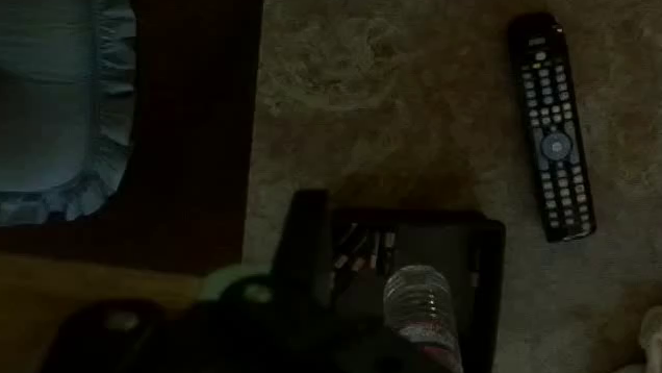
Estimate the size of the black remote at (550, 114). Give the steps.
Physical size: about 21.0 cm
Edges: (532, 13), (572, 239)
Size in pixels = sqrt((572 - 532)^2 + (239 - 13)^2) = 230 px
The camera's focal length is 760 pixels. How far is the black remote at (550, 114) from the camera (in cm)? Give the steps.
Depth = focal length * physical size / size in pixels = 760 * 21.0 / 230 = 69.4 cm
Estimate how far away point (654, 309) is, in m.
0.742
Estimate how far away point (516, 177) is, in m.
0.714
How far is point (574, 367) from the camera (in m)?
0.781
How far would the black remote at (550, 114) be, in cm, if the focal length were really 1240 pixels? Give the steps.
Depth = focal length * physical size / size in pixels = 1240 * 21.0 / 230 = 113.2 cm
